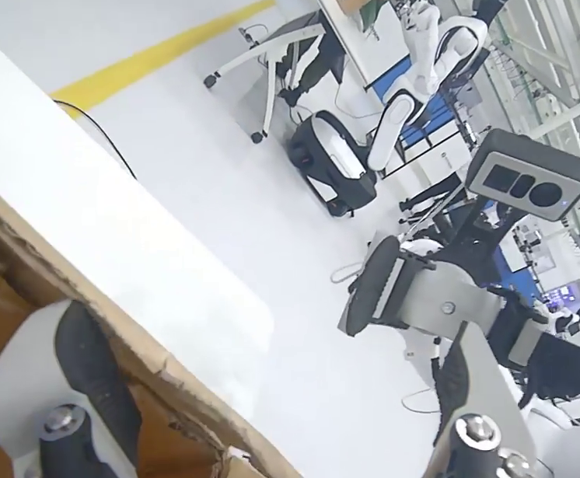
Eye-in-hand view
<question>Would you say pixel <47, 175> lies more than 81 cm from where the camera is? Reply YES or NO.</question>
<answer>NO</answer>
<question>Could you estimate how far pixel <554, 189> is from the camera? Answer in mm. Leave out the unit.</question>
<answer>233</answer>
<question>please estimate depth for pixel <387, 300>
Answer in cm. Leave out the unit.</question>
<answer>22.5</answer>
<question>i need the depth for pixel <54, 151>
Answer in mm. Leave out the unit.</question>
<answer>420</answer>
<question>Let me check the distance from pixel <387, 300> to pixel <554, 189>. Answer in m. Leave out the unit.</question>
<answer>0.121</answer>
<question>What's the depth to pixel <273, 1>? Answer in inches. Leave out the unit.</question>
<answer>163.9</answer>
